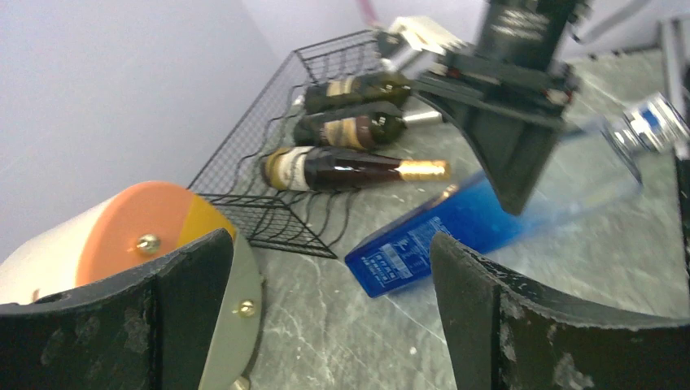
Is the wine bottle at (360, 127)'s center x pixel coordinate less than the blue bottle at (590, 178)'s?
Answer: yes
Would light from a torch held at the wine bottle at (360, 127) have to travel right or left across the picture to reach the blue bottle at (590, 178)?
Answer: right
